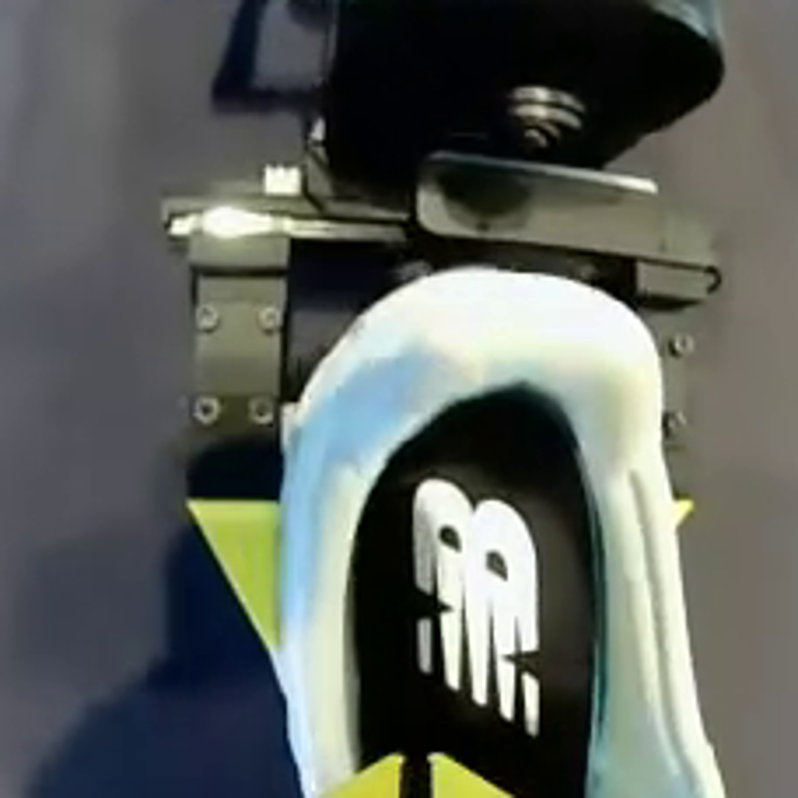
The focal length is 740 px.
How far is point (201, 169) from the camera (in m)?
0.203
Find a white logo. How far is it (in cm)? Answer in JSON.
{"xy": [477, 547], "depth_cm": 16.8}
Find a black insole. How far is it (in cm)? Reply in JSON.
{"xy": [477, 628], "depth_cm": 16.8}
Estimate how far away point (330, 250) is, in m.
0.164
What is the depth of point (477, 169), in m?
0.150
